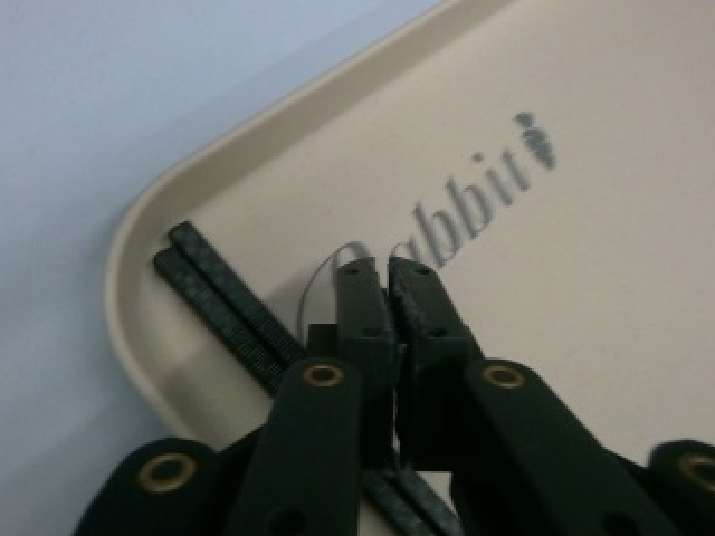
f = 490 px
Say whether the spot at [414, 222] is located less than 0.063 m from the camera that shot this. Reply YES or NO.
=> NO
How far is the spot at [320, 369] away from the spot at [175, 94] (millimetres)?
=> 98 mm
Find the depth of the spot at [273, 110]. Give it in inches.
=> 4.8 in
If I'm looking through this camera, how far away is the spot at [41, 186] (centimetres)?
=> 11.5 cm
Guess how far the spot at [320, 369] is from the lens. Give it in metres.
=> 0.073 m
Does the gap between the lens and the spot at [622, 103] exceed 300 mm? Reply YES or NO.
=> NO
